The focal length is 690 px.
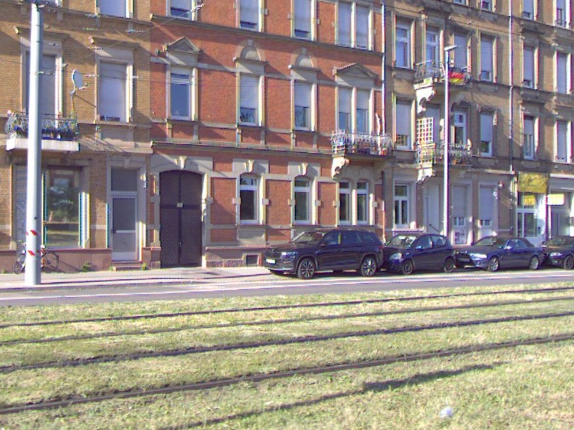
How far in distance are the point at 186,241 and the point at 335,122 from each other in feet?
37.2

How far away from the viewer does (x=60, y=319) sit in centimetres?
949

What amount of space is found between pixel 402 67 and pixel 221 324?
26.6 metres

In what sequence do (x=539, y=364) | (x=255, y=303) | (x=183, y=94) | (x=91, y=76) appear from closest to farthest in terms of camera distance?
(x=539, y=364), (x=255, y=303), (x=91, y=76), (x=183, y=94)

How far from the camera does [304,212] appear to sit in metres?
30.4

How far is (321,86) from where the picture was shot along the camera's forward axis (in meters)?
30.9

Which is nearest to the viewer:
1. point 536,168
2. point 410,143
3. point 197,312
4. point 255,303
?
point 197,312

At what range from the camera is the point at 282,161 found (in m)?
29.5

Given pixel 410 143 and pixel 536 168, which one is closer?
pixel 410 143

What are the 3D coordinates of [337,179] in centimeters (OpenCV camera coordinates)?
(231, -164, 3467)

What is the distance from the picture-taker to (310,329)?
9272 millimetres

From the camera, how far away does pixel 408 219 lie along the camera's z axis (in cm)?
3421

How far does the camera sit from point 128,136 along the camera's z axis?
24811 millimetres

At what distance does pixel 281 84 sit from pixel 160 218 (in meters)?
7.77

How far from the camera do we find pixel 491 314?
11163 millimetres

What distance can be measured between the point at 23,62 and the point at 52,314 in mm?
15108

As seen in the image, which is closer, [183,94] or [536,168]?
[183,94]

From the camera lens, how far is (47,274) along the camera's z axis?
20.1 meters

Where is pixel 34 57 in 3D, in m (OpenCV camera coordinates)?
(-7.24, -4.38, 19.02)

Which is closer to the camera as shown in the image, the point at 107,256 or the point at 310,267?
the point at 107,256

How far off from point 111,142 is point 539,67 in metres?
26.1

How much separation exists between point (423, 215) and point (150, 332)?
28771 mm

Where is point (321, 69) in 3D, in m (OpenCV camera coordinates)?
(1.38, -6.07, 30.83)
